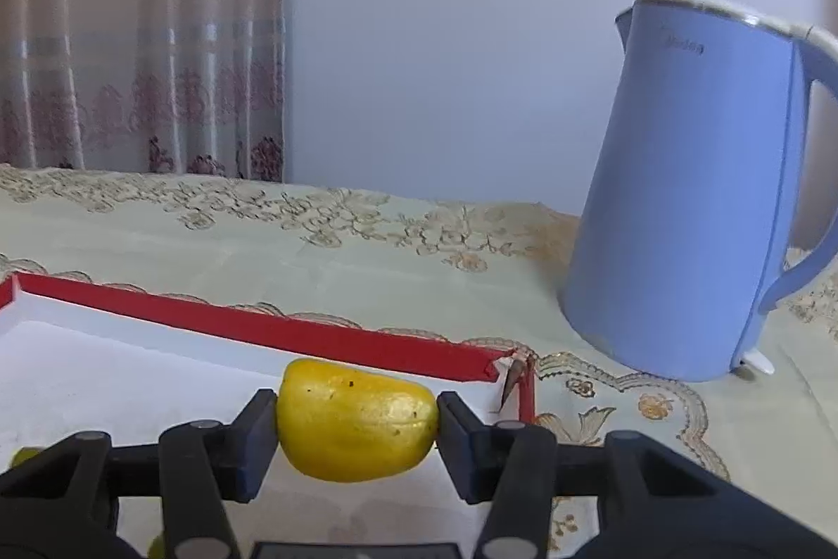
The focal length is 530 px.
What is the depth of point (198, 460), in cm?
8.0
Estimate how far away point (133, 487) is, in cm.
8.3
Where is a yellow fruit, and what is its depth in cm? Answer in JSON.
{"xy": [356, 429], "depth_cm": 12.4}
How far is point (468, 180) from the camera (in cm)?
110.7
